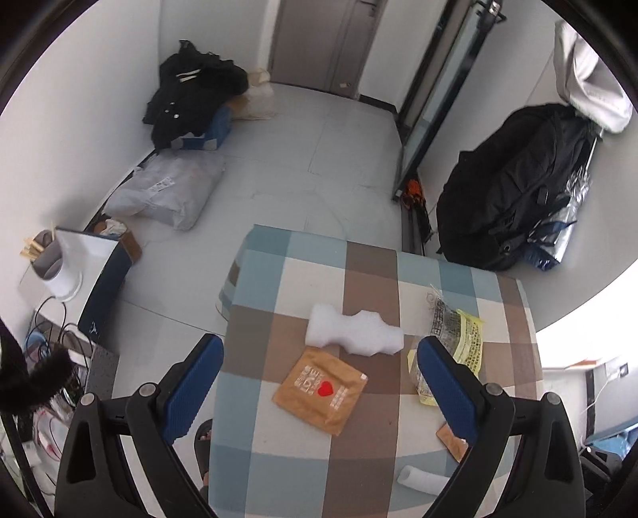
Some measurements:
Does pixel 382,132 sit beyond the 3 metres mark from the camera?
No
Pixel 481,92: more than 0.29 metres from the lens or not?
Yes
depth from camera for pixel 371,453
Approx. 0.170 metres
